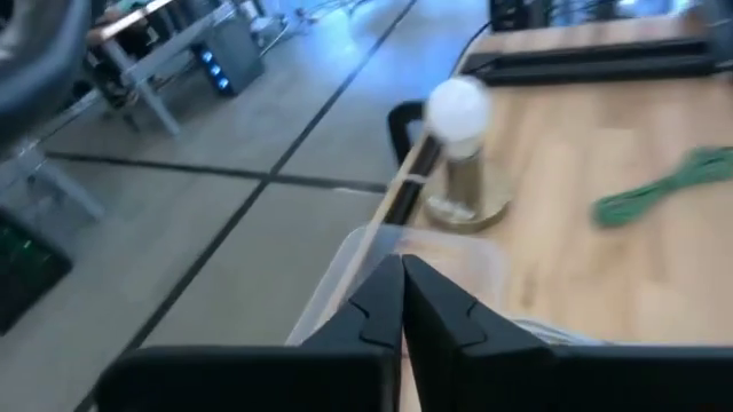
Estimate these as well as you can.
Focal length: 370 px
Give me the width of the white bulb, please. Report lengths in centimetres. Tell me briefly. Best guess: 5.9 cm.
